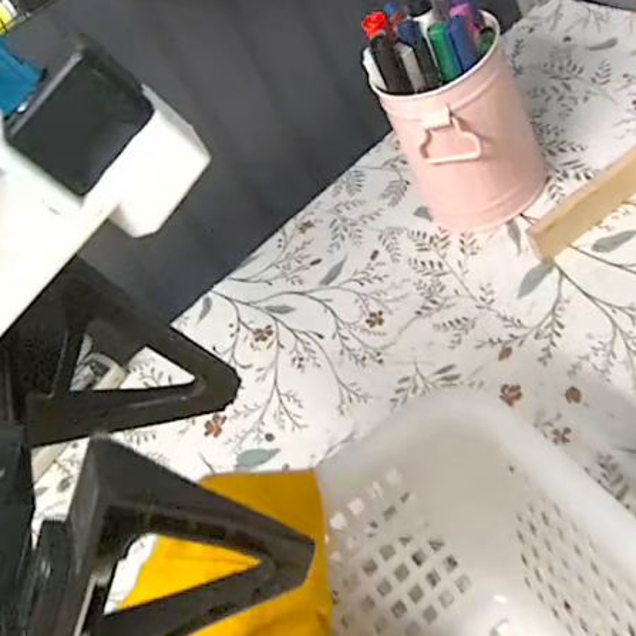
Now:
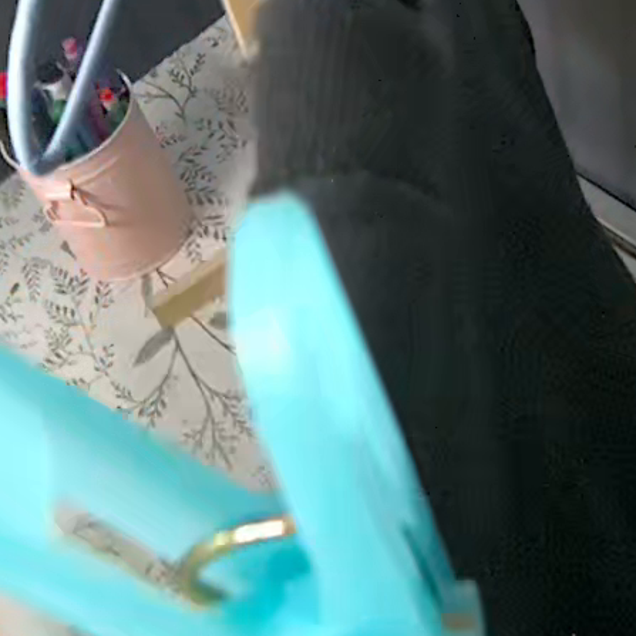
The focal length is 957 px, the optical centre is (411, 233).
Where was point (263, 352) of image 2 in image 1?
moved
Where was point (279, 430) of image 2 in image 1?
moved
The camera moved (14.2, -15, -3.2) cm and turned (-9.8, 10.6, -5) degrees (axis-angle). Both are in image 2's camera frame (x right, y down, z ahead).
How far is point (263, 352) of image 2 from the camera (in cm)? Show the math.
In image 1: it moved, so can't triangulate
Estimated depth ~ 7.0 cm
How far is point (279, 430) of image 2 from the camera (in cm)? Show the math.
In image 1: it moved, so can't triangulate
Estimated depth ~ 7.2 cm
